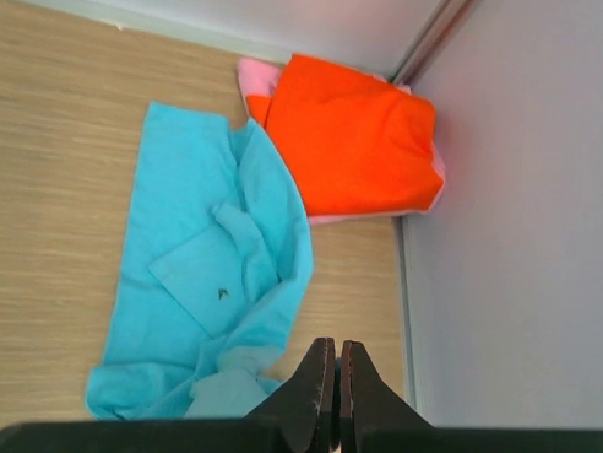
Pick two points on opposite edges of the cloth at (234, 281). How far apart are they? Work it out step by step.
Physical span ≈ 18.6 cm
Edge pixels: (122, 257), (302, 296)
Span in pixels = √((302 - 122)² + (296 - 257)²) = 184 px
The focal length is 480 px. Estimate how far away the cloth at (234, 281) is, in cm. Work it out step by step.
Distance from the camera = focal length · physical span / span in pixels = 480 · 18.6 / 184 = 48.5 cm
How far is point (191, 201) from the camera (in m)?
0.523
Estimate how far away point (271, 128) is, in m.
0.538
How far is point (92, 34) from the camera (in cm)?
53.2
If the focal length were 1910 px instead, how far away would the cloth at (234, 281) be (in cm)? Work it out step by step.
Distance from the camera = focal length · physical span / span in pixels = 1910 · 18.6 / 184 = 193.1 cm
